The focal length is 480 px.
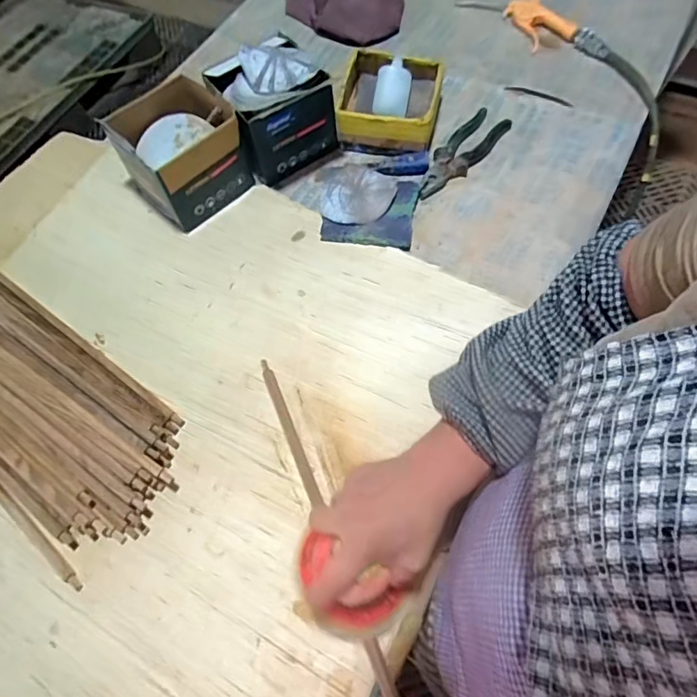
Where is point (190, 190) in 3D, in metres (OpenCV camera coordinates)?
(-0.205, -0.205, 0.622)

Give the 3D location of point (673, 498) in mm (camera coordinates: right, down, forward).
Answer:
(115, 53, 170)

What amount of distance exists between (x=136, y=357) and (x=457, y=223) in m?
0.447

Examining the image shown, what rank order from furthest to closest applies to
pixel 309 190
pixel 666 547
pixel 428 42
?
pixel 428 42
pixel 309 190
pixel 666 547

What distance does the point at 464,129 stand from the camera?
71.1 centimetres

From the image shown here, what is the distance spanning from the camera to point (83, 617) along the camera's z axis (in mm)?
469

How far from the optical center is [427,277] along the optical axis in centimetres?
60.8

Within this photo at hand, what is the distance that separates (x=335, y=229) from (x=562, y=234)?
0.294m

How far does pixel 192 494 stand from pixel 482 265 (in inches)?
17.27

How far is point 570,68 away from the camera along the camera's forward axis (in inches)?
28.80

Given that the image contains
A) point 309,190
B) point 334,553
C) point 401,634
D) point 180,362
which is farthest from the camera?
point 309,190

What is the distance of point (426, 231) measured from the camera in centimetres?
64.4

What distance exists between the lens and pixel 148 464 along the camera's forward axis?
1.657 feet

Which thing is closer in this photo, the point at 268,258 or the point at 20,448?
the point at 20,448

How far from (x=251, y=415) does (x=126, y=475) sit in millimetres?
141

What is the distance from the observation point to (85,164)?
28.55 inches

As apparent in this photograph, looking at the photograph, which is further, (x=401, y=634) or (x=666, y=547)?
(x=401, y=634)

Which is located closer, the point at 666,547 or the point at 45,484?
the point at 666,547

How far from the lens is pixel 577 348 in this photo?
0.322 metres

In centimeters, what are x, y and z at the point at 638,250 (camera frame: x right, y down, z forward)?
(17.7, -6.0, 29.4)

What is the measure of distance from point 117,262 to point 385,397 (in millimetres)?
409

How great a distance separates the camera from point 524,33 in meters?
0.772

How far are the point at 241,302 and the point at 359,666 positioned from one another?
0.415 meters
